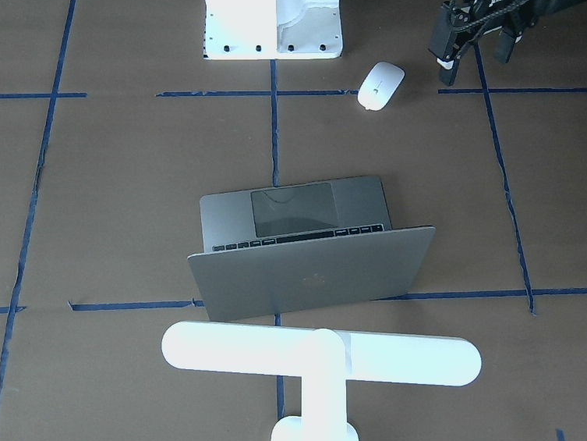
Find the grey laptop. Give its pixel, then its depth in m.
(293, 249), 0.654 m
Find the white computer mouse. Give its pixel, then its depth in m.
(380, 83), 0.986 m
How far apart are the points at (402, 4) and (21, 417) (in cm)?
100.5
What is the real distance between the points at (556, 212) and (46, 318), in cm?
84.3
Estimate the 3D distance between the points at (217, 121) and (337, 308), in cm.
40.4
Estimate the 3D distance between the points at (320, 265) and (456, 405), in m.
0.299
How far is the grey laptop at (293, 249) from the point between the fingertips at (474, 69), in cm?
31.8
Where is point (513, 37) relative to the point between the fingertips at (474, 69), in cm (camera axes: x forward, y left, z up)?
-1.7, -4.2, 3.4
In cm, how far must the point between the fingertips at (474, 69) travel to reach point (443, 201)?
29.2
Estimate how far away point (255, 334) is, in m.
0.466
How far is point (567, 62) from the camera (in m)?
1.063
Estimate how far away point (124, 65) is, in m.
1.013
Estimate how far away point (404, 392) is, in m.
0.789
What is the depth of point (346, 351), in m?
0.466
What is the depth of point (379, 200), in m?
0.910
